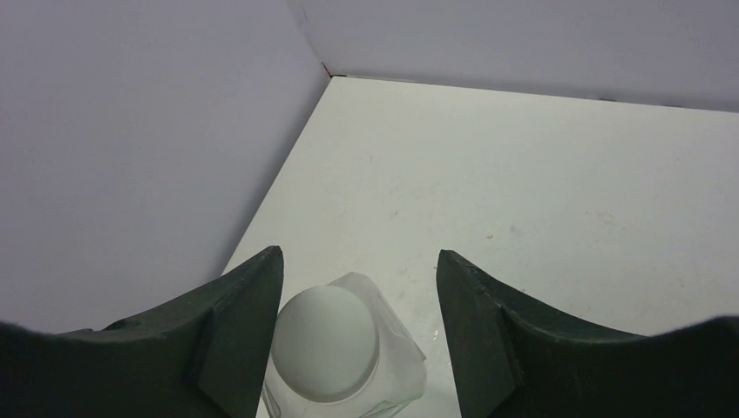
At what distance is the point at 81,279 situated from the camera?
529 mm

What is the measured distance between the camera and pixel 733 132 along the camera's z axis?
515mm

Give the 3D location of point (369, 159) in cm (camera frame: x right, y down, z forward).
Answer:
(0.6, -9.3, 72.4)

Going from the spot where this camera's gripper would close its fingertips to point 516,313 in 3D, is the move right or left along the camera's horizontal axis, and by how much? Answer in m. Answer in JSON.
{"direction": "right", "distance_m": 0.035}

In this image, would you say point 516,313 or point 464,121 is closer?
point 516,313

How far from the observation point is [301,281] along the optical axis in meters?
0.657

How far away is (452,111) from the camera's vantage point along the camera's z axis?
703 millimetres

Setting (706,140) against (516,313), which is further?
(706,140)

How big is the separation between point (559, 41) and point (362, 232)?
0.420 metres

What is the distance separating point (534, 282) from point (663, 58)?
346mm

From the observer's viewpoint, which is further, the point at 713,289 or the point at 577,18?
the point at 577,18

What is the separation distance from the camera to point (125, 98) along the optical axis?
0.523 m

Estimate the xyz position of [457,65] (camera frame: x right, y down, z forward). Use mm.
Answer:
(164, -256, 676)

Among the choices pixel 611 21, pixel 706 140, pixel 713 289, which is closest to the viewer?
pixel 713 289

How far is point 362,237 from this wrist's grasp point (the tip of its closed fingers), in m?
0.506

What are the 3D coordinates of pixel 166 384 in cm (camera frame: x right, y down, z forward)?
(-3.3, 2.9, 6.2)

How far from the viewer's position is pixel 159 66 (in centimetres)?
55.2

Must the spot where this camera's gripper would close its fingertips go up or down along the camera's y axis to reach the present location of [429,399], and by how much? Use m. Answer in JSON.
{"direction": "down", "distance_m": 0.239}

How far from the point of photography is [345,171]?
732 millimetres

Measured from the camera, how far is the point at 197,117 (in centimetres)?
62.3

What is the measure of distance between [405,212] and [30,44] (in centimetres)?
53.6

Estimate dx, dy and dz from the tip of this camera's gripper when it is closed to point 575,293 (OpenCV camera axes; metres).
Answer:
(0.281, 0.095, 0.349)

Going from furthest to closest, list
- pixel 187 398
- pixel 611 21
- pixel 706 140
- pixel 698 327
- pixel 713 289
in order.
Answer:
pixel 706 140
pixel 611 21
pixel 713 289
pixel 187 398
pixel 698 327

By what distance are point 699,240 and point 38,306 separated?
860 millimetres

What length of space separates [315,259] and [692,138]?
0.602 m

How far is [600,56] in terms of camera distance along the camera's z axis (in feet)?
1.756

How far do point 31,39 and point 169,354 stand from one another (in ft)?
1.797
